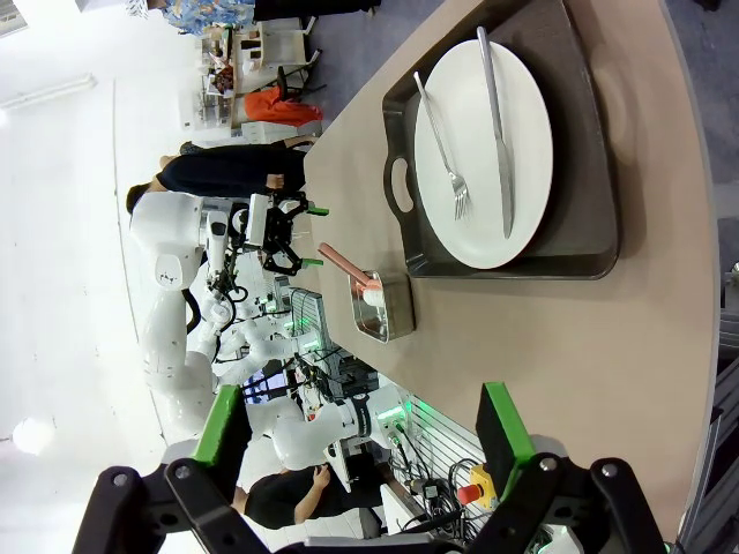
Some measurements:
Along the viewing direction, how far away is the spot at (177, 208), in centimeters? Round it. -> I'd estimate 64 cm.
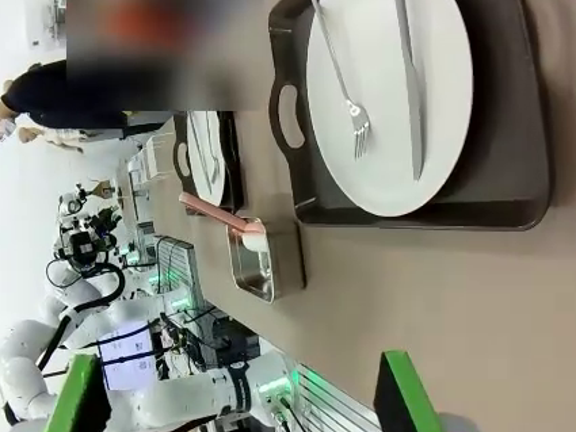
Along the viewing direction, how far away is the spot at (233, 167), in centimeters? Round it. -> I'd estimate 91 cm.
